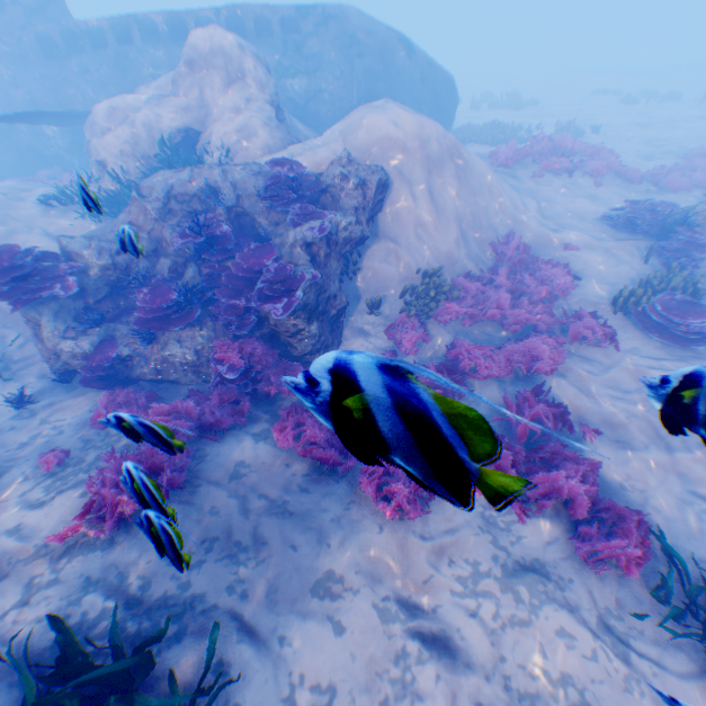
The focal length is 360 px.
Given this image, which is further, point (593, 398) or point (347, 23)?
point (347, 23)

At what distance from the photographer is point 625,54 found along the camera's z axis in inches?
2482

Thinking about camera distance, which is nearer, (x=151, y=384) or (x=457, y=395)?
(x=457, y=395)

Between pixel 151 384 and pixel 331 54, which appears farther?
pixel 331 54

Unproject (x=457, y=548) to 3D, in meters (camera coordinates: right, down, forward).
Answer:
(1.45, 2.72, 4.99)

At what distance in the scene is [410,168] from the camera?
991 centimetres

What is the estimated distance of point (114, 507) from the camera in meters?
4.64

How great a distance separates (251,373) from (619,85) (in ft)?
165

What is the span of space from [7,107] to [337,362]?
27.7m

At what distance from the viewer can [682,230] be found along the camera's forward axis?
35.3 feet

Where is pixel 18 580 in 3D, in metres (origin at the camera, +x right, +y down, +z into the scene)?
(-4.02, 2.74, 4.30)

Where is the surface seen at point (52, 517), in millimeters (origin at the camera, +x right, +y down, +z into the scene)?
(-4173, 2284, 4975)

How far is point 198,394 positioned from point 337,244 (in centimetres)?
460

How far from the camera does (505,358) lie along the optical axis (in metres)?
7.99

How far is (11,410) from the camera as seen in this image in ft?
25.0

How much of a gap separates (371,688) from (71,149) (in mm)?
25812

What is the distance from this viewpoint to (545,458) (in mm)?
6040

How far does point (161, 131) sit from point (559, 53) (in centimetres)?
8971

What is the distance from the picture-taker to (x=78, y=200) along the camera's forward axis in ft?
41.7

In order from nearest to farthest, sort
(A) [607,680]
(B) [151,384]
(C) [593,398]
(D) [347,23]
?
(A) [607,680] < (C) [593,398] < (B) [151,384] < (D) [347,23]

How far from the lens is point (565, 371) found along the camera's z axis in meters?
8.20

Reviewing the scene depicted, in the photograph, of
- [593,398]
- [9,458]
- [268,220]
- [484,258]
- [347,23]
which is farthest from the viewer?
[347,23]

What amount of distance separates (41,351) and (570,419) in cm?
1166
